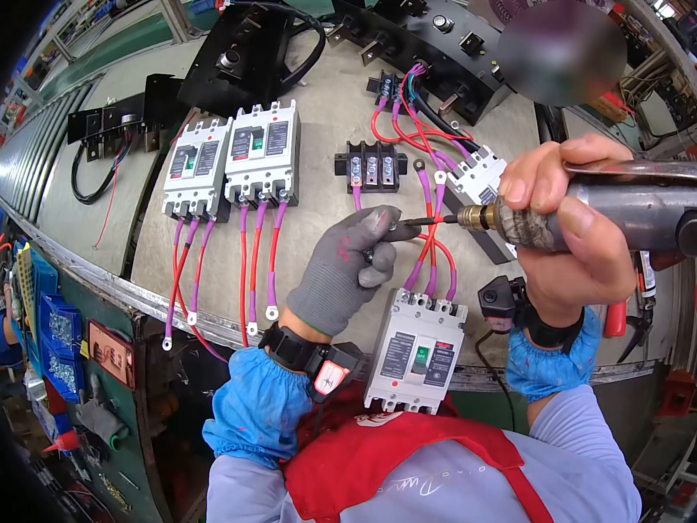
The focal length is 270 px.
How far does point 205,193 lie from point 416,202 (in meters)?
0.299

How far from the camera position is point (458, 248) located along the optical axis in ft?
1.202

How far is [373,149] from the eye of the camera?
1.233 ft

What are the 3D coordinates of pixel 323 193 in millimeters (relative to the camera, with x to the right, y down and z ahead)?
(-38, -98, 379)

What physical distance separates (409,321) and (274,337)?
0.488 ft

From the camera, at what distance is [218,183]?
325 mm

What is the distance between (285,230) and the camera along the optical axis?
0.375m

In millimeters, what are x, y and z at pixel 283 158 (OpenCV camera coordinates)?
(-85, -129, 315)

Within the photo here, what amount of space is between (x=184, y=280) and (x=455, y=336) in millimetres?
401

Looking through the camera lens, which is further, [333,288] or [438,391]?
[438,391]

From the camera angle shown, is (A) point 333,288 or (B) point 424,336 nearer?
(A) point 333,288

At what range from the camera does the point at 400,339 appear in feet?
0.937

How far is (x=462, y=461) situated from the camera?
175 millimetres

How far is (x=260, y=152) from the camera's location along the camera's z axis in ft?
1.030

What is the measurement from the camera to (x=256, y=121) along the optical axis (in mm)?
326

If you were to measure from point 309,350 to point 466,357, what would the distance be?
0.239 metres

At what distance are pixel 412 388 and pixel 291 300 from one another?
0.170m

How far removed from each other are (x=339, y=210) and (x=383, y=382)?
0.236 metres

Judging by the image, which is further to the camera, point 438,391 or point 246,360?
point 438,391

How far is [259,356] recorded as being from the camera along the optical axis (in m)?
0.250

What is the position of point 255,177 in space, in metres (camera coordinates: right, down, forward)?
(-0.123, -0.107, 0.322)

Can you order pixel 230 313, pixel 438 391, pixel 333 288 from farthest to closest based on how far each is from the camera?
pixel 230 313 > pixel 438 391 > pixel 333 288

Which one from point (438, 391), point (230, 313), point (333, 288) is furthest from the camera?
point (230, 313)
